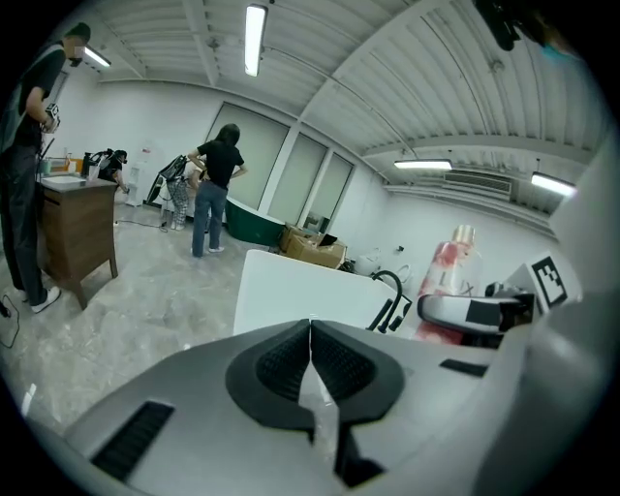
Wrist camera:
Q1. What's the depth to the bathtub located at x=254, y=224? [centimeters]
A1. Approximately 260 cm.

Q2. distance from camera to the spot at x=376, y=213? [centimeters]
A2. 419 cm from the camera.

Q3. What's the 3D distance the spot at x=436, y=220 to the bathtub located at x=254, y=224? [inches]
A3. Around 160 in.

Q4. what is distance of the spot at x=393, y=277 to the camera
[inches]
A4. That's 27 in.

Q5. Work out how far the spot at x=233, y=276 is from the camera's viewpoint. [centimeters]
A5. Somewhere near 155 cm.

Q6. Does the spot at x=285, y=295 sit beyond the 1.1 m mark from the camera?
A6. no

